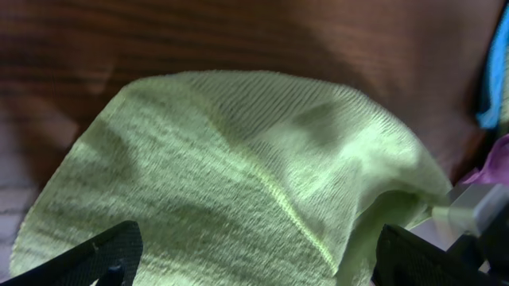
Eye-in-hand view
<question>How far forward, along the gripper's axis, is the blue cloth at 488,114 from the tips of the jaws? Measure in centimetres.</question>
<answer>~22.5 cm</answer>
<question>how much distance between gripper fingers and the purple cloth at 494,174
Measure in centimetres.</question>
<answer>~40.3 cm</answer>
<question>Measure the sideways offset of the blue cloth at 488,114 from the jaws. Measure in centimetres.</question>
<answer>right: 28.3 cm</answer>
